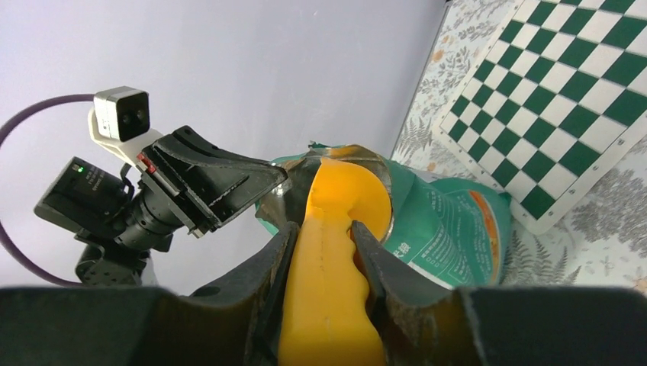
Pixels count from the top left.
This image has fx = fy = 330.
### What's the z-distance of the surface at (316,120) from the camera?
0.821 meters

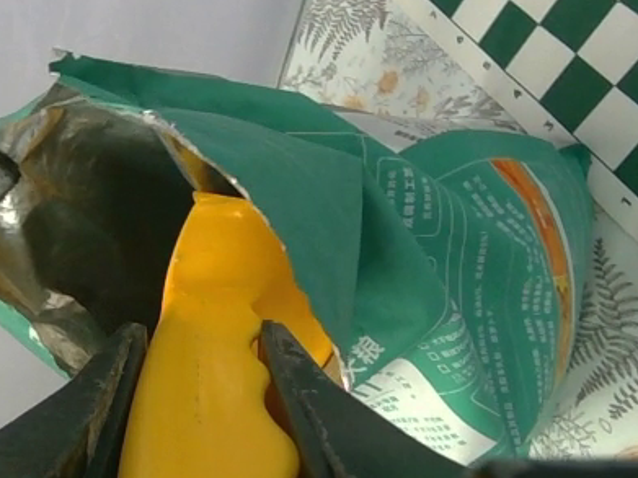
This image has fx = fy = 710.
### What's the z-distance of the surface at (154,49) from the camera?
0.733 meters

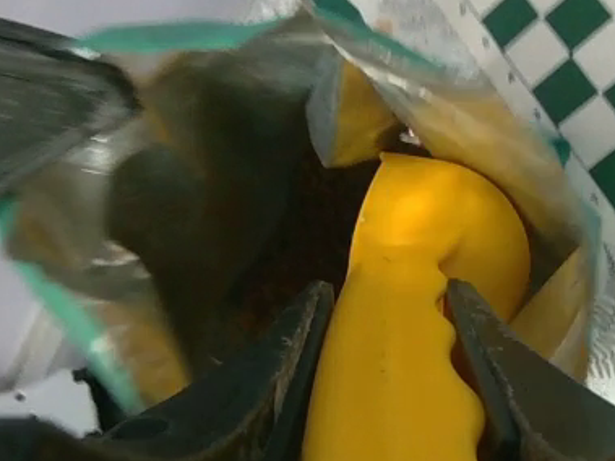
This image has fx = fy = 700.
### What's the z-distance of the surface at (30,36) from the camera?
0.170 meters

